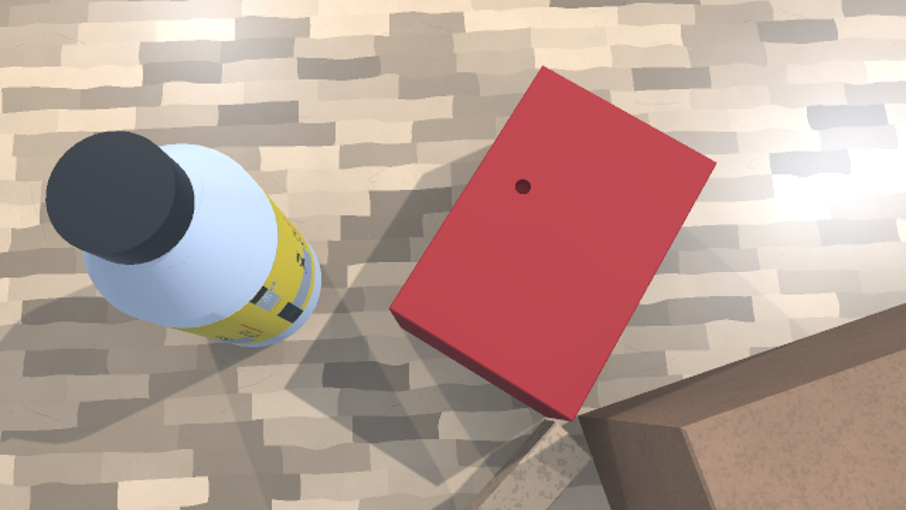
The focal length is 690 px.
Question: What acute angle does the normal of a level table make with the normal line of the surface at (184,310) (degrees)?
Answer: ~62°

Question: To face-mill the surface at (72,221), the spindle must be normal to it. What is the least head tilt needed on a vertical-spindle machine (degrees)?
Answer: ~0°

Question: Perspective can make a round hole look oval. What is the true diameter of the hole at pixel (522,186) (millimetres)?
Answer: ~5 mm

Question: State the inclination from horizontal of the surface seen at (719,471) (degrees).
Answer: ~0°

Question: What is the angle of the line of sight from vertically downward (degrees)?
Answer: ~12°

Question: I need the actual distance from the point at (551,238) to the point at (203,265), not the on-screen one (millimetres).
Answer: ~109 mm

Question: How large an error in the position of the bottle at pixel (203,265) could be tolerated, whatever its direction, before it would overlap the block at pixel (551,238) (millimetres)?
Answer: ~36 mm

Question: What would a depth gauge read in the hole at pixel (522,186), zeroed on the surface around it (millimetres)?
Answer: ~5 mm

